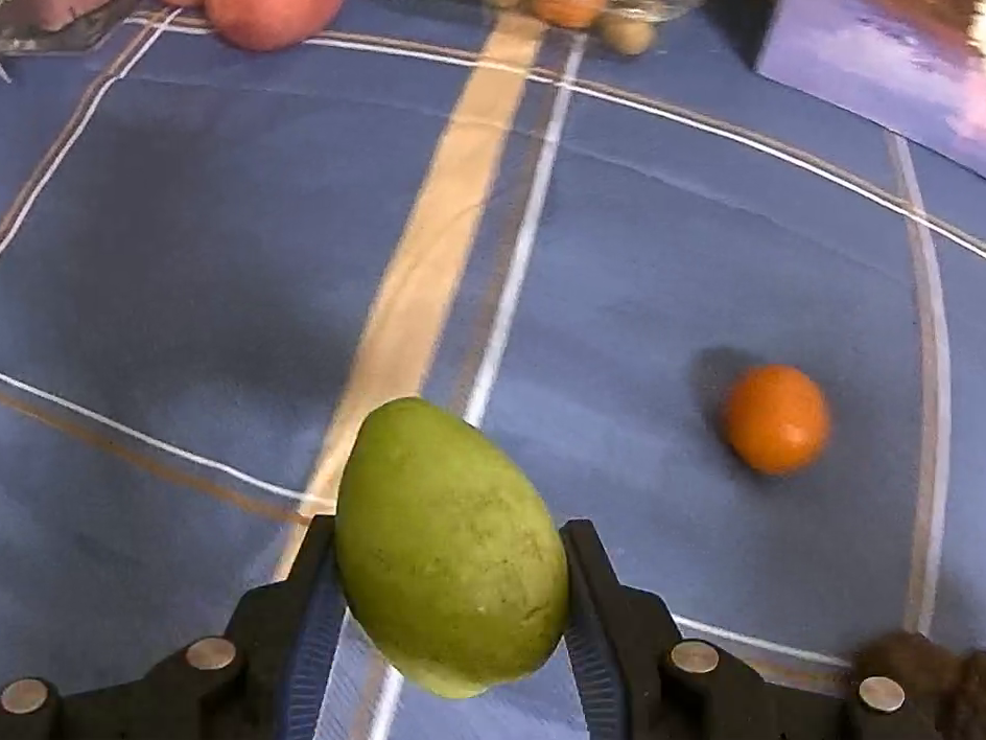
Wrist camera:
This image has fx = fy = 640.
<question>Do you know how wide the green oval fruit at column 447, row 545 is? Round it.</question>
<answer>around 0.03 m</answer>
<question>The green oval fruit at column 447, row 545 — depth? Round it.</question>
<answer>around 0.09 m</answer>
